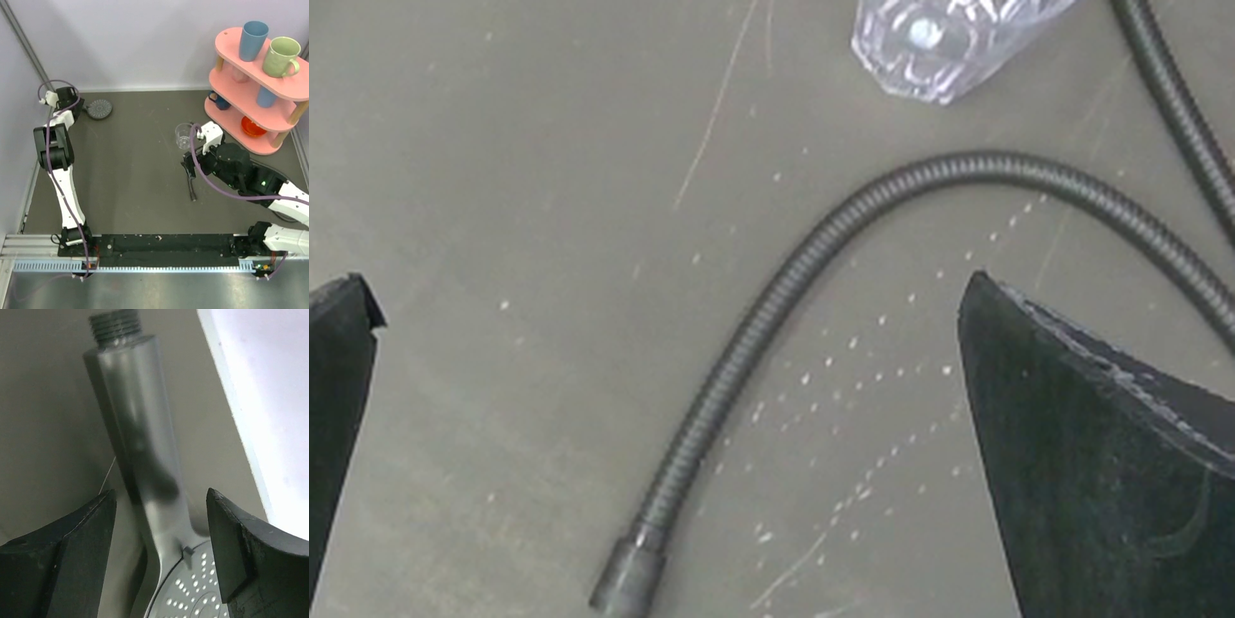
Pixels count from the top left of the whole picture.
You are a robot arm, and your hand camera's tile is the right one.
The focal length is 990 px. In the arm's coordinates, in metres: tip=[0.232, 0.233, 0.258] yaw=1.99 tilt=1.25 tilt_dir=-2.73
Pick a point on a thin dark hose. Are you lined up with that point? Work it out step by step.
Thin dark hose: at (993, 164)
Going straight down, the gripper lands at: (664, 457)
Offset right in the picture ≈ 0.135 m
Offset up in the picture ≈ 0.115 m
Picture right, in the arm's axes = (cos(yaw), sin(yaw)) = (cos(1.99), sin(1.99)) = (-0.407, 0.913)
Picture up, in the arm's axes = (-sin(yaw), cos(yaw)) = (-0.913, -0.407)
Move = offset right · picture right + offset up · picture up = 0.135 · (-0.407, 0.913) + 0.115 · (-0.913, -0.407) = (-0.160, 0.076) m
New position = tip + move = (0.232, 0.233) + (-0.160, 0.076) = (0.072, 0.309) m
Length of the move = √((-0.160)² + 0.076²) = 0.177 m
Lined up (within 0.02 m)? 0.177 ≥ 0.02, so no
